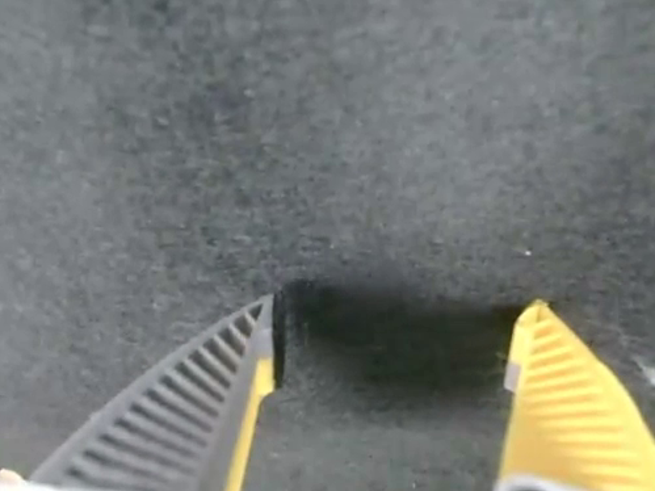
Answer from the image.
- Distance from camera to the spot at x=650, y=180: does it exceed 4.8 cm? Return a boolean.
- True
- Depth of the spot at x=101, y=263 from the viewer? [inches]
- I'd say 5.2 in.
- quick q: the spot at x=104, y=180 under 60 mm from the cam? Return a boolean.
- False
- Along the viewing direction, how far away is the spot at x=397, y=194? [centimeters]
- Roughly 10.9 cm.
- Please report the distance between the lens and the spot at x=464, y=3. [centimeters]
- The spot at x=464, y=3 sits about 8.3 cm away.
